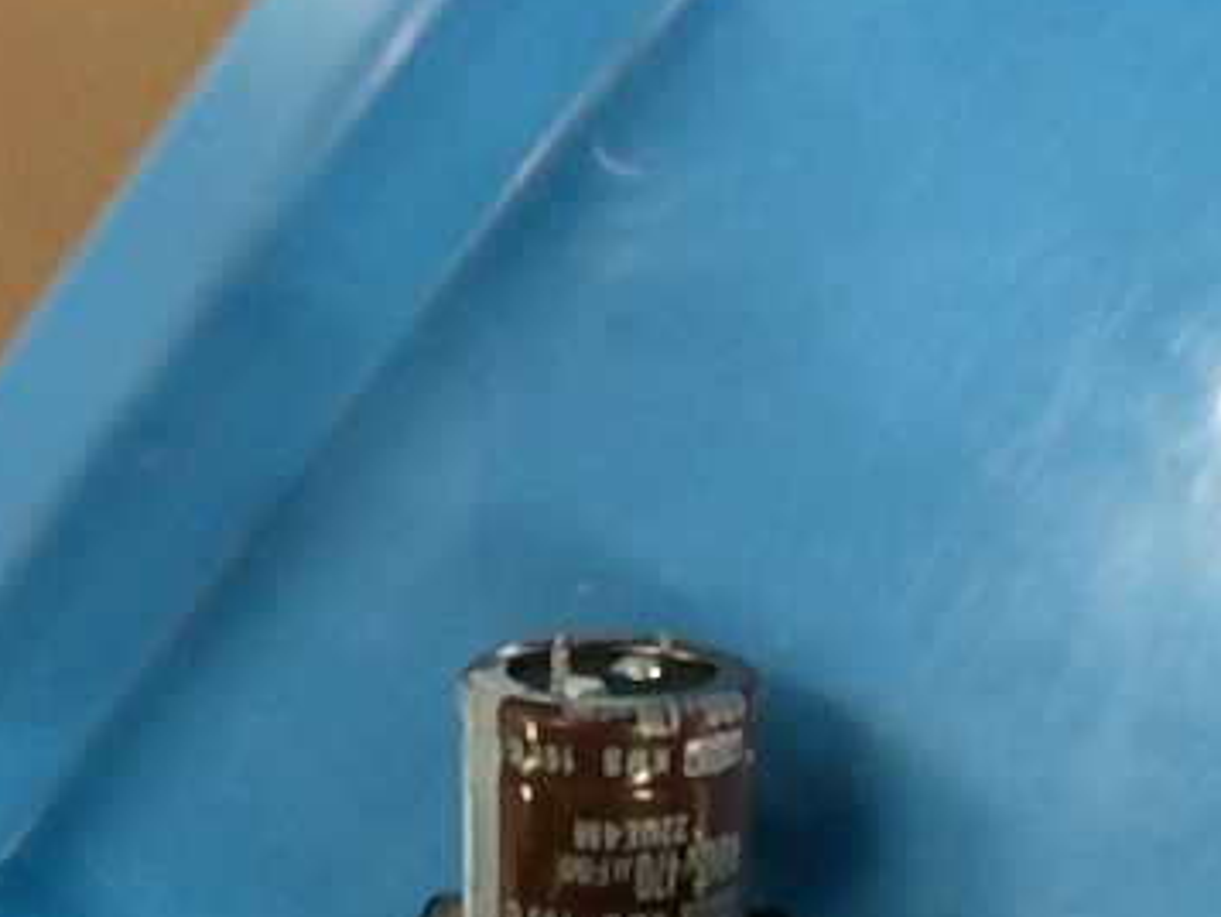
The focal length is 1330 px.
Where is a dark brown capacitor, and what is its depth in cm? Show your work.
Position in the image: (607, 898)
Opposite edges: (463, 894), (747, 903)
Size in pixels = sqrt((747 - 463)^2 + (903 - 894)^2) = 284 px
True size ≈ 2.8 cm
Depth = focal length * true size / size in pixels = 1330 * 2.8 / 284 = 13.1 cm
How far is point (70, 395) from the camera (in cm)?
13.0
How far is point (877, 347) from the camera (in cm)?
14.8
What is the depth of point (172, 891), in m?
0.170
